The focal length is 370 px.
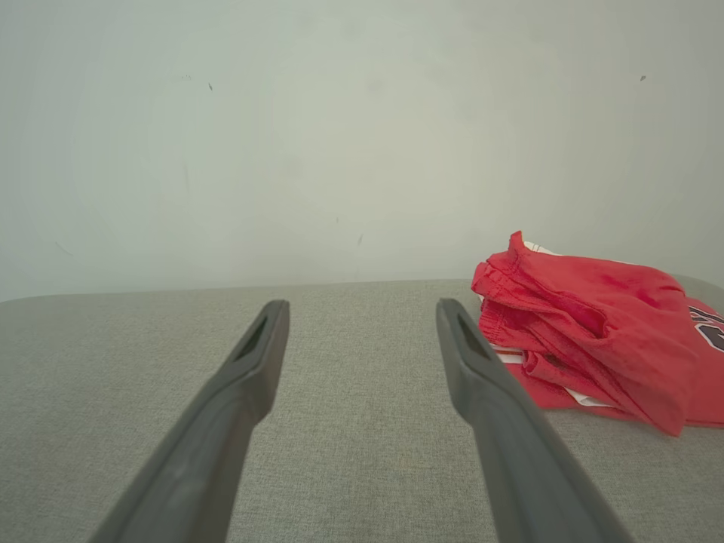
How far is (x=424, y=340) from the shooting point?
33.4 centimetres

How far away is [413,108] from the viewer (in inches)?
19.89

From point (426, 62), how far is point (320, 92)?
0.143m

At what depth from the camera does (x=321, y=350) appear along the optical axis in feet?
1.105

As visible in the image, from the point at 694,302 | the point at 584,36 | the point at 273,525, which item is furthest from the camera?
the point at 584,36

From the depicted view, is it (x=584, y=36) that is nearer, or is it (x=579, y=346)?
(x=579, y=346)

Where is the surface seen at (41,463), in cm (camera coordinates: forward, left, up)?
(25.6, 23.5, -14.0)

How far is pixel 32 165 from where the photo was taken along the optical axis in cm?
60.9

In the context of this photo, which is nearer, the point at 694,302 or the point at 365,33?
the point at 694,302

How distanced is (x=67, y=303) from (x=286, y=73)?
0.429m

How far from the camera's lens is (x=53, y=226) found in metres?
0.652

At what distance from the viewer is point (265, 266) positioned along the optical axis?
638 mm

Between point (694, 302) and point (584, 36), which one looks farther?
point (584, 36)

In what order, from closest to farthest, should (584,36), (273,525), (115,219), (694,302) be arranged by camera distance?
(273,525), (694,302), (584,36), (115,219)

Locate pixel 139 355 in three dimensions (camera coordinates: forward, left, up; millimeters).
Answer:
(359, 218, -82)

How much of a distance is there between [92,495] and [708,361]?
0.435 meters

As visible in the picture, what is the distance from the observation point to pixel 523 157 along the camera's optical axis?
512 mm

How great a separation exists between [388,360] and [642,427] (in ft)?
0.624

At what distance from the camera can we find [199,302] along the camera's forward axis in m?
0.458

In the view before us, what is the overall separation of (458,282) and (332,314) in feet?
0.533

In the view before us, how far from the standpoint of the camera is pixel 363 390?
287 millimetres

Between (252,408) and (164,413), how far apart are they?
0.253 metres

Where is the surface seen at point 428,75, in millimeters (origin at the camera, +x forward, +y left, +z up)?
(488, -86, 254)
